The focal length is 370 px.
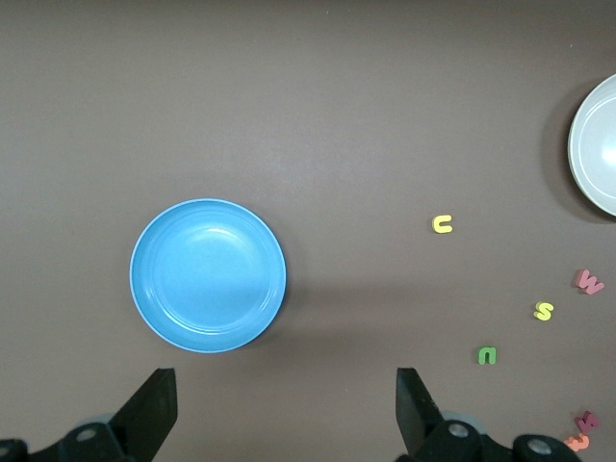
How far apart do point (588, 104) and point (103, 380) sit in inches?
29.14

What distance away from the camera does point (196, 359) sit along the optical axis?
0.501 metres

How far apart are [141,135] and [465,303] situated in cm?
48.9

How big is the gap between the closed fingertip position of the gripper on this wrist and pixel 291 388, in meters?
0.371

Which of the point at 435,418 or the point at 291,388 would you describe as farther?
the point at 291,388

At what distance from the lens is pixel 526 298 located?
1.668 ft

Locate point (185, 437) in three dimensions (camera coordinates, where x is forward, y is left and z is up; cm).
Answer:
(50.3, 17.1, -27.5)

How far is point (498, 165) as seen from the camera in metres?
0.500

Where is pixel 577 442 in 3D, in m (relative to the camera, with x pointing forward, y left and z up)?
(0.510, -0.367, -0.285)

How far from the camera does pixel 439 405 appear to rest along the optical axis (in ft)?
1.676

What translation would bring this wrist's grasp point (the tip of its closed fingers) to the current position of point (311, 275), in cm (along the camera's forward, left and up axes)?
(33.6, -1.1, 0.8)

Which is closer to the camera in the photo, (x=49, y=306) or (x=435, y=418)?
(x=435, y=418)

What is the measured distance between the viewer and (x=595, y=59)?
1.633ft

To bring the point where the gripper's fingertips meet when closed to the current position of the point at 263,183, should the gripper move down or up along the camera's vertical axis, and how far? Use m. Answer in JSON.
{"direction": "up", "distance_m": 0.131}

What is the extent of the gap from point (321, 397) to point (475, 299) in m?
0.248

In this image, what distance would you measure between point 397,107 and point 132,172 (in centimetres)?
36.0

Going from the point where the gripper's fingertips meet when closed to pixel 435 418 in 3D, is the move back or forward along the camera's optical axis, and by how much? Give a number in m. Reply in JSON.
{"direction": "back", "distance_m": 0.050}

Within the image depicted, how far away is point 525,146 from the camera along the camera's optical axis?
500mm

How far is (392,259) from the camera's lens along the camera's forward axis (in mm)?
502

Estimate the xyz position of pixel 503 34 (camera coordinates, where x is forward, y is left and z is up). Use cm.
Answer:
(49.4, -25.8, 26.9)

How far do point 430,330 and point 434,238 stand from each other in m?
0.126

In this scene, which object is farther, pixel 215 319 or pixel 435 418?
pixel 215 319

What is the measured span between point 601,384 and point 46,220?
78.7cm

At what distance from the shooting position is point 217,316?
492 millimetres

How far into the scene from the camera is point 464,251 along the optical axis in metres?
0.504
